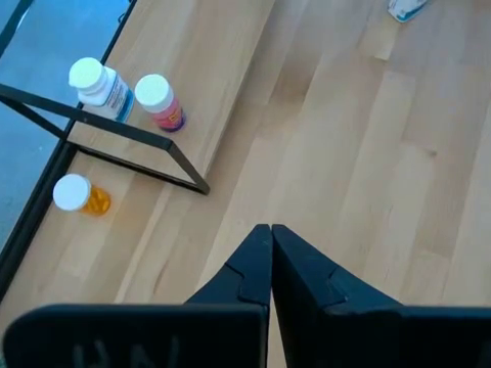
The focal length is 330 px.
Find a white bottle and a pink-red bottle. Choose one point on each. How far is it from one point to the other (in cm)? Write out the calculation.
White bottle: pixel (104, 91), depth ≈ 37.6 cm
Pink-red bottle: pixel (157, 98), depth ≈ 35.3 cm
Difference in the image plane ≈ 6.7 cm
Depth difference = 37.6 − 35.3 = 2.3 cm
Total distance = √(difference in the image plane² + depth difference²) = √(6.7² + 2.3²) = 7.1 cm
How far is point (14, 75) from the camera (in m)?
1.496
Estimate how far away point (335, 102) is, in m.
0.468
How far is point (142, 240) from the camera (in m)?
0.442
